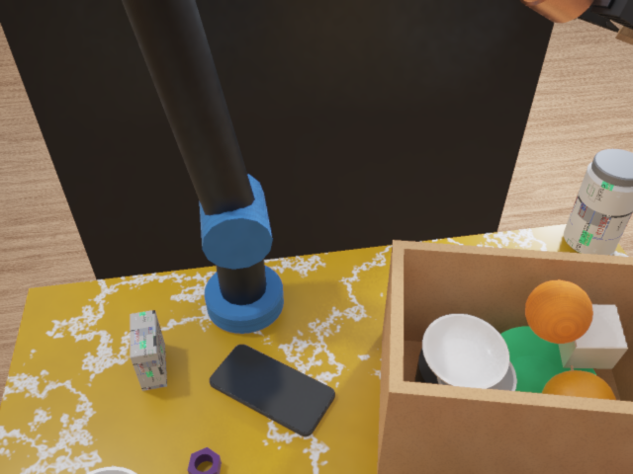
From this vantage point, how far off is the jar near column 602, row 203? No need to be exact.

84 cm

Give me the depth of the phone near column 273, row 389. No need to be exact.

74 cm

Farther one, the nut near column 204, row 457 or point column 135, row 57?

point column 135, row 57

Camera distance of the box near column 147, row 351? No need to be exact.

70 cm

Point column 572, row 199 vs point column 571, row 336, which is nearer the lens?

point column 571, row 336

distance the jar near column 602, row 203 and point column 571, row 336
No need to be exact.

30 cm

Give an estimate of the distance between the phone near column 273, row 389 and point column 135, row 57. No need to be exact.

58 cm

